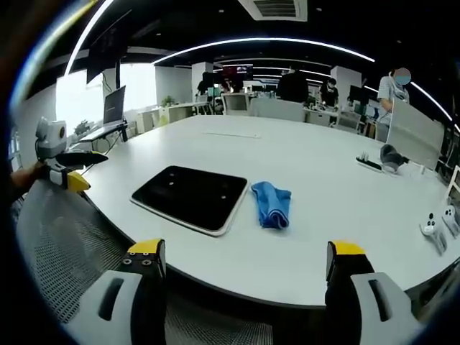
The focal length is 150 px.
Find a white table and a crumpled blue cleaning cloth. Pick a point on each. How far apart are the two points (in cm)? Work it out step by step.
White table: pixel (323, 208), depth: about 24.8 cm
Crumpled blue cleaning cloth: pixel (272, 204), depth: about 21.8 cm
Offset across the image: about 11.1 cm
Depth offset = 24.8 - 21.8 = 3.0 cm
Straight-line distance = sqrt(offset across the image^2 + depth offset^2) = sqrt(11.1^2 + 3.0^2) = 11.5 cm
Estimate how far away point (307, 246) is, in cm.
18.2
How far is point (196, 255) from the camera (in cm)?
17.5
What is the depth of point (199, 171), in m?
0.367
